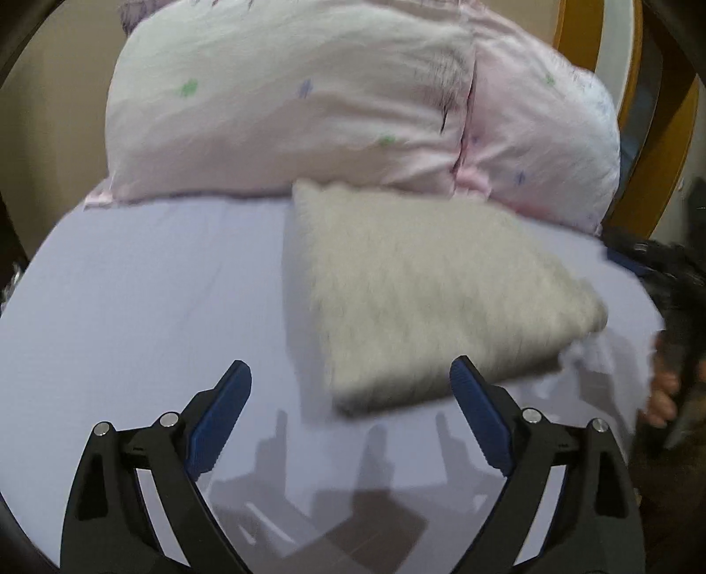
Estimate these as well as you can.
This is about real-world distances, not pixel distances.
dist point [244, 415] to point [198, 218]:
21.8 centimetres
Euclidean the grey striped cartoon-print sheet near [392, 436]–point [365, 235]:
not in this picture
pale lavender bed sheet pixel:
[146, 309]
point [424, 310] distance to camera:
15.5 centimetres
